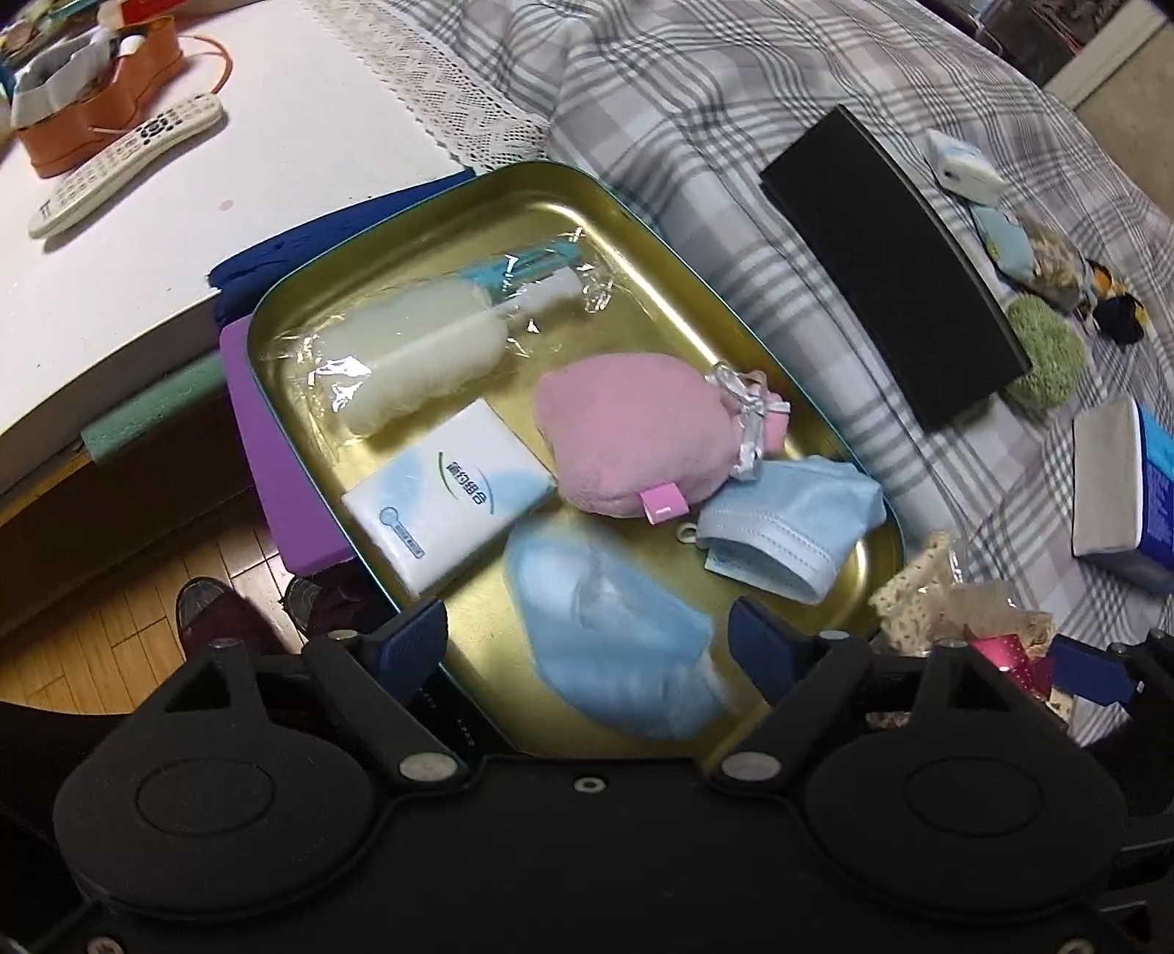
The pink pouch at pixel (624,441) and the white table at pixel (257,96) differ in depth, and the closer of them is the pink pouch.
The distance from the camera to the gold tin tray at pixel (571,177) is 26.8 cm.
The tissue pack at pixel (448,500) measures 6.9 cm across.
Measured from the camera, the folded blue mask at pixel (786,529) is 19.6 cm away.
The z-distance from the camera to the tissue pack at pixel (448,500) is 20.0 cm.
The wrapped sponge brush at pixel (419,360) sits 21.8 cm from the camera.
